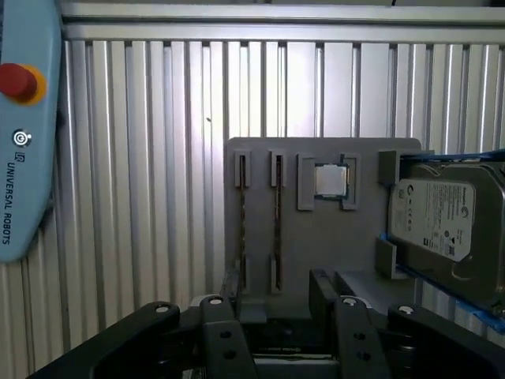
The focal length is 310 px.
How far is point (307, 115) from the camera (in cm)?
33.0
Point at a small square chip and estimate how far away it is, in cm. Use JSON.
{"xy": [331, 180], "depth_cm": 32.0}
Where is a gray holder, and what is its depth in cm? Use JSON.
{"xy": [331, 253], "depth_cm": 33.6}
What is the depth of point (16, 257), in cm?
30.2
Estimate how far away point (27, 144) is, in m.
0.290
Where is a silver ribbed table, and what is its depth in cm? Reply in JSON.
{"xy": [143, 198], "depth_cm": 33.1}
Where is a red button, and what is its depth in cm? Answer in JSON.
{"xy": [17, 81], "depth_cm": 26.7}
